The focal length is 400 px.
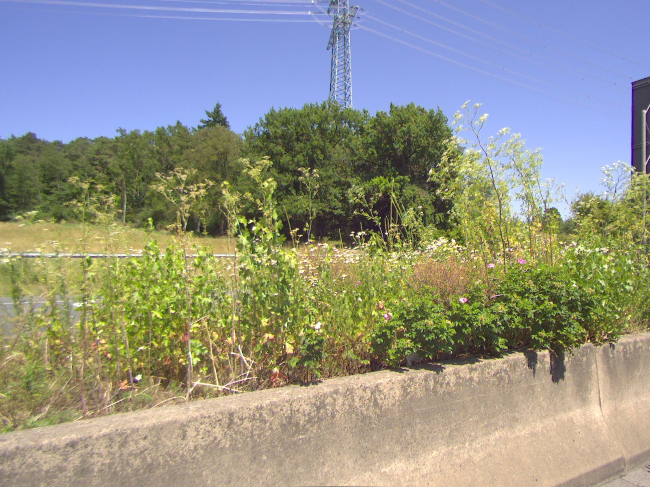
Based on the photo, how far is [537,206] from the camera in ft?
10.6

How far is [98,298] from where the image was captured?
2.78m

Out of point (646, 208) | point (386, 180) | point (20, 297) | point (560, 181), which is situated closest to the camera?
point (20, 297)

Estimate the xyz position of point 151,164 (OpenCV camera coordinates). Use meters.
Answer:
(-32.48, -14.29, 76.57)

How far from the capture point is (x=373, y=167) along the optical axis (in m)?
58.1

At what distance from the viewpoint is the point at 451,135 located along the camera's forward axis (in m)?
3.25

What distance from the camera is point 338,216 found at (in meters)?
57.6

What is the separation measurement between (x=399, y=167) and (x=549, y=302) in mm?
48028

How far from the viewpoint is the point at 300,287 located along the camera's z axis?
2.60 m

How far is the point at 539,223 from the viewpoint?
130 inches

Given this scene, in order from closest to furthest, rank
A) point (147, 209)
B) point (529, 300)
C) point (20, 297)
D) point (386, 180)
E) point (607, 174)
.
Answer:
point (20, 297) < point (529, 300) < point (607, 174) < point (386, 180) < point (147, 209)

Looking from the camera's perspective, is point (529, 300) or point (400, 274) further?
point (400, 274)

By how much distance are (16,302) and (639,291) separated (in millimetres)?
5315

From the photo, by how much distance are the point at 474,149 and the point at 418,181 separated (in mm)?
48124

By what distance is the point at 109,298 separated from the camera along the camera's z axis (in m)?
2.85

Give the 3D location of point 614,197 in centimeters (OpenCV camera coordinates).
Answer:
(335, -52, 450)

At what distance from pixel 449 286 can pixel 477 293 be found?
206mm

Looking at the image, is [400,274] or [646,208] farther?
[646,208]

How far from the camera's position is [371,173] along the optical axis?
165 ft

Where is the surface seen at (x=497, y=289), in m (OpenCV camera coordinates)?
(1.19, 0.30, 2.71)

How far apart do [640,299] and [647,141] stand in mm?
3722

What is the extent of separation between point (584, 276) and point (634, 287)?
4.35ft

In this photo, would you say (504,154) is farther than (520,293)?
Yes
